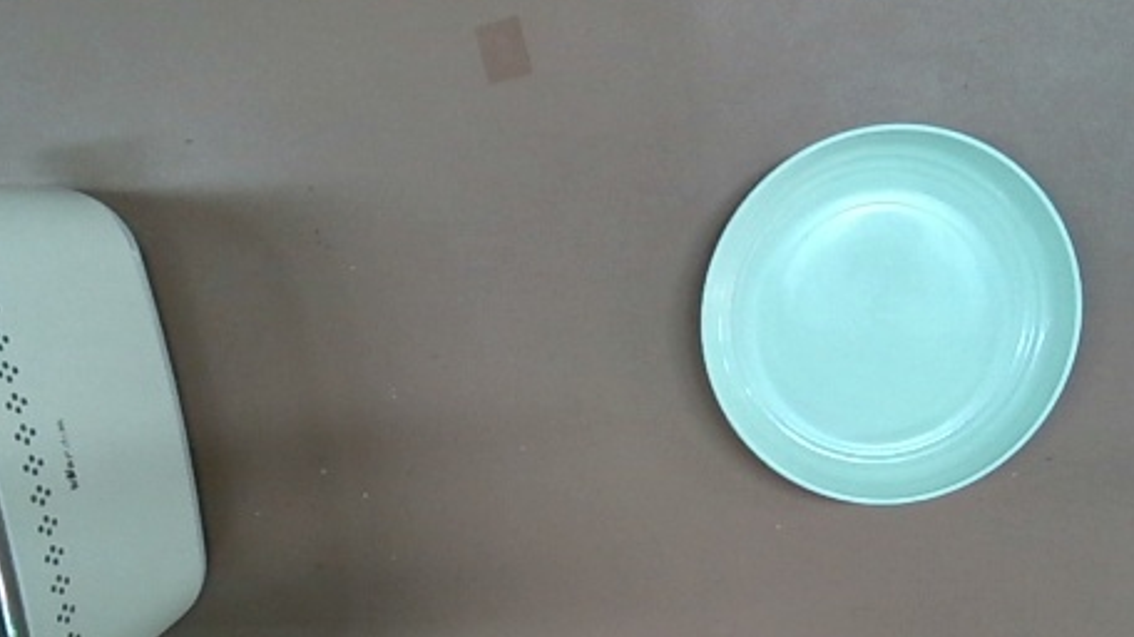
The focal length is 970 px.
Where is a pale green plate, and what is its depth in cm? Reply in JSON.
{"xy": [891, 324], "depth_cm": 52.2}
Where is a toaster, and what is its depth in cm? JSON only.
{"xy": [11, 523], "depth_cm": 38.2}
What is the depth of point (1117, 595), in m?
0.56
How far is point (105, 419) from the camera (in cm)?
45.4
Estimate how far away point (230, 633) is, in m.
0.57
